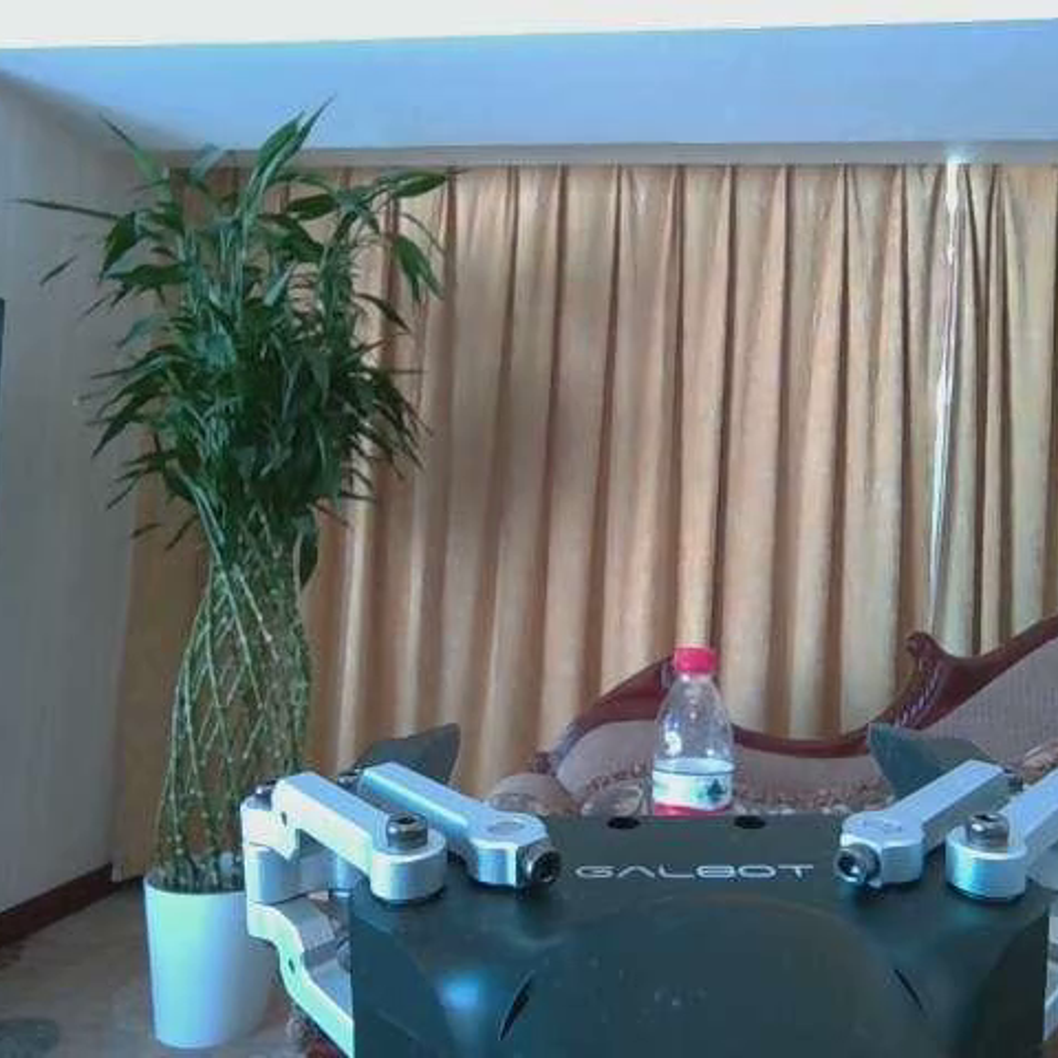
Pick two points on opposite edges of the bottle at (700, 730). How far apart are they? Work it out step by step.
Real span ≈ 5.7 cm
Edge pixels: (657, 730), (730, 730)
Span in the image = 730 − 657 = 73 px
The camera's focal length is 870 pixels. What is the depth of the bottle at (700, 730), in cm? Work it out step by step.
Distance = focal length × real span / span in the image = 870 × 5.7 / 73 = 67.9 cm
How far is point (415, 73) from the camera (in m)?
2.127
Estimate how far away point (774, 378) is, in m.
2.610
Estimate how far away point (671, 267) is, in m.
2.684
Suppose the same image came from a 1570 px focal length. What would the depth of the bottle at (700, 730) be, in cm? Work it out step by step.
Distance = focal length × real span / span in the image = 1570 × 5.7 / 73 = 122.6 cm
